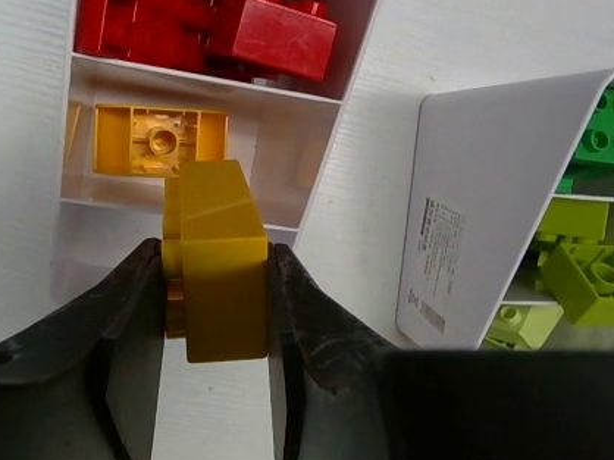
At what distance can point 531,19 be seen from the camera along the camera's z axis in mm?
349

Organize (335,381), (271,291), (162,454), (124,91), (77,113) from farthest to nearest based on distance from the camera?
(162,454), (124,91), (77,113), (271,291), (335,381)

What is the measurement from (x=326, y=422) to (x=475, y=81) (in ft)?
1.03

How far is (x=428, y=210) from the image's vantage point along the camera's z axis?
323 mm

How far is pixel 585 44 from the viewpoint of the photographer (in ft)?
1.19

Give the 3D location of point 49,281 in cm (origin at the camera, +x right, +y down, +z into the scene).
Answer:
(-13.4, 2.7, 28.9)

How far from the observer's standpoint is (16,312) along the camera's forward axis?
0.942 feet

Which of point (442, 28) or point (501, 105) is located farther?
point (442, 28)

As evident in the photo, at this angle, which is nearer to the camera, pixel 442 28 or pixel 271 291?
pixel 271 291

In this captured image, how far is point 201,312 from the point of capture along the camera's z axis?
13.5cm

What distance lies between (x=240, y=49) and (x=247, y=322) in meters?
0.08

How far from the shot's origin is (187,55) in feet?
0.67

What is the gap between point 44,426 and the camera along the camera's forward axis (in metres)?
0.06

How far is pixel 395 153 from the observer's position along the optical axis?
33.7 cm

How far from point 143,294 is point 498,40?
0.989 feet

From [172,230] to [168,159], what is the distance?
118 mm

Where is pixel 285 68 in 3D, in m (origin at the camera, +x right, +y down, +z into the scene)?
(-0.007, -0.051, 0.179)

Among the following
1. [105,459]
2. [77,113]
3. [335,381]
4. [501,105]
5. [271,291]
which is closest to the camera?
[335,381]

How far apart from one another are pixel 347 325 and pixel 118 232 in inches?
8.90

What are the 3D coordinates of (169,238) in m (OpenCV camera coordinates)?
(-0.034, 0.002, 0.139)

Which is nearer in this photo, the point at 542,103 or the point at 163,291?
the point at 163,291

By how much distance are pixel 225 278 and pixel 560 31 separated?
310 millimetres

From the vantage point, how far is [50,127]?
0.28 m
